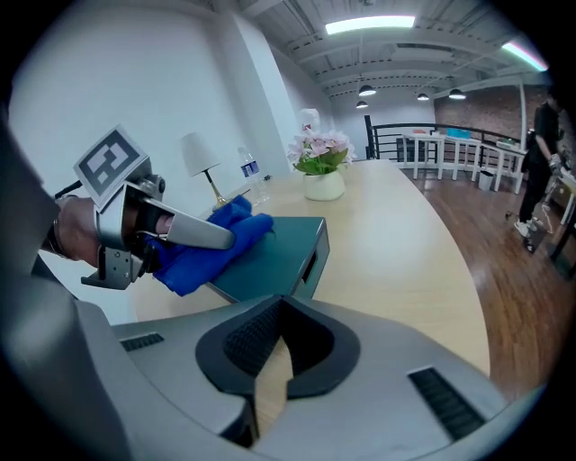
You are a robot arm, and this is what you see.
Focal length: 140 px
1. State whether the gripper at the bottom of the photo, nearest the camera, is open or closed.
Slightly open.
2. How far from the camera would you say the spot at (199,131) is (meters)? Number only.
0.699
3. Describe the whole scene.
A light wooden table stands beside a white wall in a large room with a wooden floor and exposed ceiling beams. On the table, a second gripper holds a blue cloth against a dark green box, with a potted bunch of flowers, a lamp and a bottle behind it. In the background are white tables, a railing, hanging lights and a person in dark clothes.
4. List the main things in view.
A blue cloth, a dark green box, a potted bunch of pink and white flowers, a lamp, a plastic bottle, a wooden table, two grippers, white tables and a person are in view.
